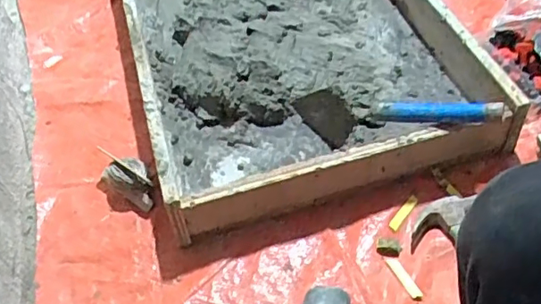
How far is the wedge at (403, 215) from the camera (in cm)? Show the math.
Endpoints: (415, 196), (391, 229)
Actual size ≈ 5.8 cm
Size in the image = sqrt((415 - 391)^2 + (229 - 196)^2) = 41 px
Focal length ≈ 560 px
Depth = focal length * actual size / size in the image = 560 * 5.8 / 41 = 79.2 cm
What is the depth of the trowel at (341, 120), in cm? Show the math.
Endpoints: (292, 102), (501, 119)
Actual size ≈ 30.4 cm
Size in the image = sqrt((501 - 292)^2 + (119 - 102)^2) = 210 px
Depth = focal length * actual size / size in the image = 560 * 30.4 / 210 = 81.1 cm
